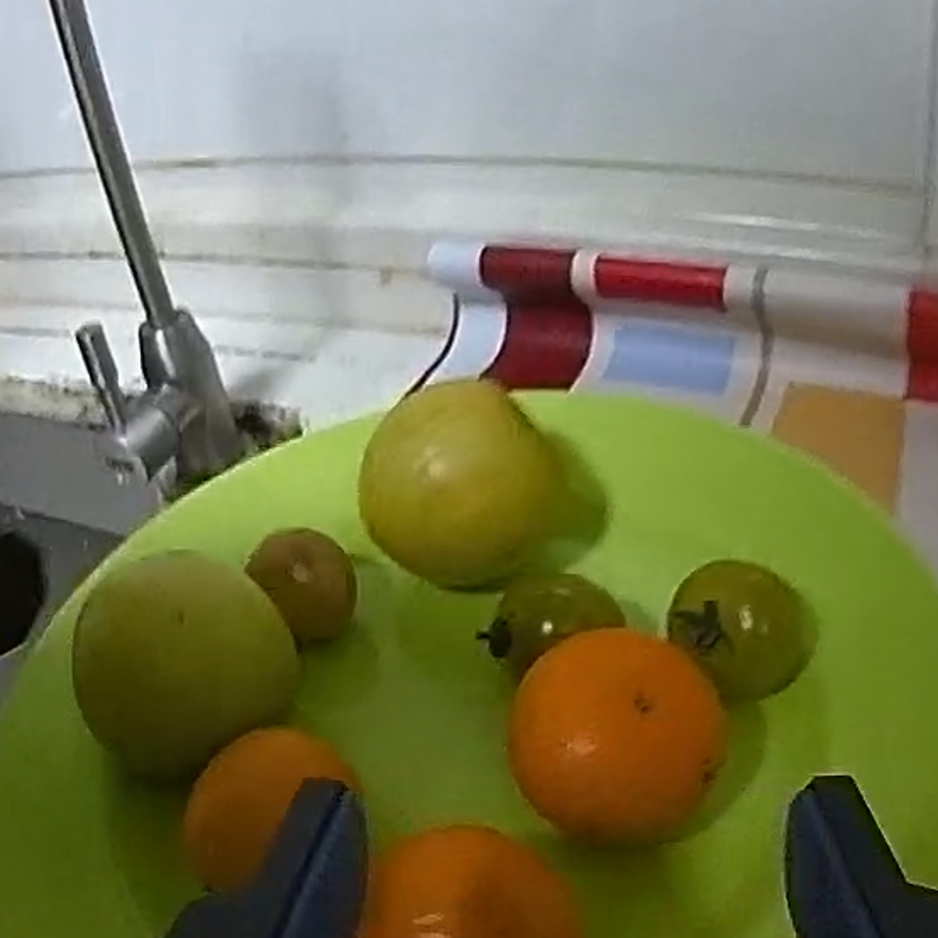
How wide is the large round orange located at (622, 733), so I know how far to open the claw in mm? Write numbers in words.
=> Forty millimetres.
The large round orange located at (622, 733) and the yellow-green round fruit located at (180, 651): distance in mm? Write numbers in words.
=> Eighty-nine millimetres.
